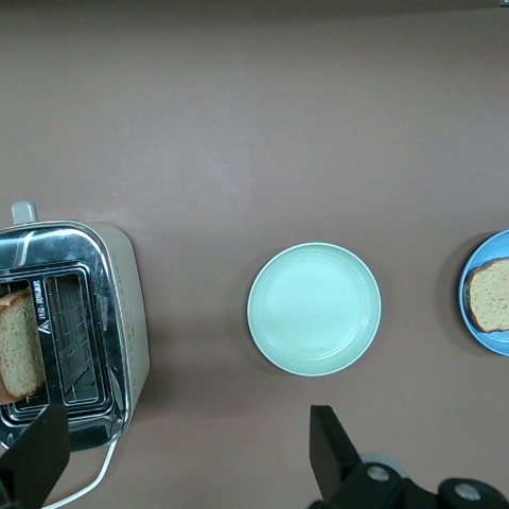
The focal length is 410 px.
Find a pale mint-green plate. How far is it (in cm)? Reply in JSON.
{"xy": [313, 312], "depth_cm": 61.8}
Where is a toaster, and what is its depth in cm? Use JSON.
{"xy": [77, 267], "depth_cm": 42.3}
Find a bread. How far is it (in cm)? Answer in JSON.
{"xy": [9, 355], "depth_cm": 39.9}
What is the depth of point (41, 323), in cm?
42.5
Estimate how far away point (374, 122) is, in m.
0.609
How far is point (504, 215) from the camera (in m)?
0.627
